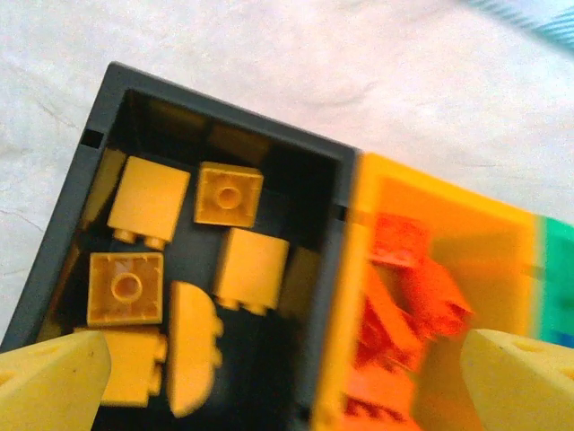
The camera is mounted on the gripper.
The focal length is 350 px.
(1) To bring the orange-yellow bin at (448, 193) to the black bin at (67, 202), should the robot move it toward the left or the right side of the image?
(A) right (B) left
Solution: B
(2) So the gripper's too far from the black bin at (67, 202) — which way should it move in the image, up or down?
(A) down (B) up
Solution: B
